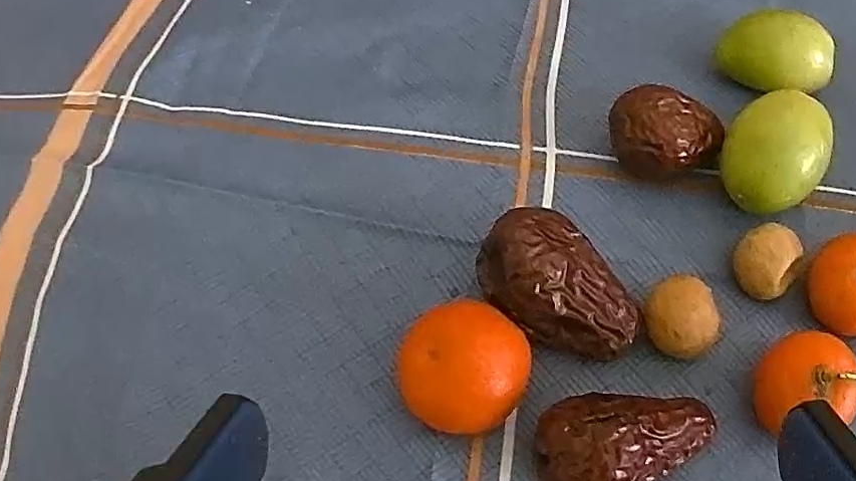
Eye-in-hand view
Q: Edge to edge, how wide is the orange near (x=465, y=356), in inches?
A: 1.4 inches
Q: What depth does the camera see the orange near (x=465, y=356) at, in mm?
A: 165 millimetres
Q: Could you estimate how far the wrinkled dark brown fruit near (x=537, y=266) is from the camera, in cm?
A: 17.9 centimetres
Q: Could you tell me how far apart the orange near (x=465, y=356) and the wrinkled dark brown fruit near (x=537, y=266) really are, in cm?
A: 3.4 centimetres
